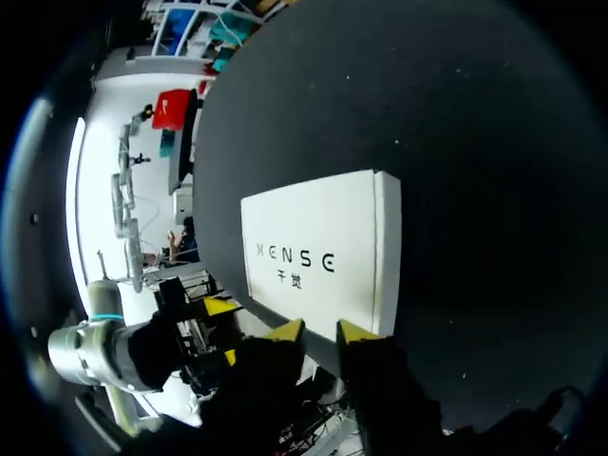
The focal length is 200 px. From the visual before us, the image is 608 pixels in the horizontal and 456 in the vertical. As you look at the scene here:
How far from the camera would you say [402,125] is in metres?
0.13

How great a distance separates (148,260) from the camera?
66.20 inches

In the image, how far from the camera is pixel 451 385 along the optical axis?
12.4 cm

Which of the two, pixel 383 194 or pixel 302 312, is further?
pixel 302 312

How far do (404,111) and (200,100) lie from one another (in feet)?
5.04

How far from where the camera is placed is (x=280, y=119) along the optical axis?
0.24 metres

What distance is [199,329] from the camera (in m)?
1.44

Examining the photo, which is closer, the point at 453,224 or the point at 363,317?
the point at 453,224

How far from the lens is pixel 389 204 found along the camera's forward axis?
0.13 m

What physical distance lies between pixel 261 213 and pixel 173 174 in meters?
1.61

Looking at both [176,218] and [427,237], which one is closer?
[427,237]

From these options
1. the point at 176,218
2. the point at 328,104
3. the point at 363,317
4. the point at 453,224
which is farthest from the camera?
the point at 176,218

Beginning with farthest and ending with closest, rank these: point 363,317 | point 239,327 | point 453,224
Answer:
point 239,327, point 363,317, point 453,224

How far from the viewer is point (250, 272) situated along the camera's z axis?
0.899ft

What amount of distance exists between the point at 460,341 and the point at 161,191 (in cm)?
334.7

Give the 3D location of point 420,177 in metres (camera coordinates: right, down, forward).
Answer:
(0.080, -0.052, 0.134)

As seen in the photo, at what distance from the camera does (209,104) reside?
48.9 centimetres

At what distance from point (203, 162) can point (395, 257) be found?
0.63m

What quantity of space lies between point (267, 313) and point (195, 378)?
17.8cm

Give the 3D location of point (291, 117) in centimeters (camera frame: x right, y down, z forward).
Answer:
(-3.5, -16.6, 22.2)

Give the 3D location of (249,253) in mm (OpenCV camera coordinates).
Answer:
(-95, 13, 265)

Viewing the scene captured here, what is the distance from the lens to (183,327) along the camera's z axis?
8.474 ft

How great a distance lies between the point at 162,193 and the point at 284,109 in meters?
3.09
